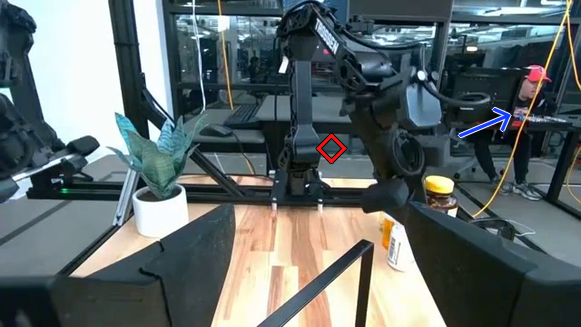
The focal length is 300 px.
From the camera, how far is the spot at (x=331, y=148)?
11.6 feet

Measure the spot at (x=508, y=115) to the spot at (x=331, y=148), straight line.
6.0 feet

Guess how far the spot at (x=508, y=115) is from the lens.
6.8 feet

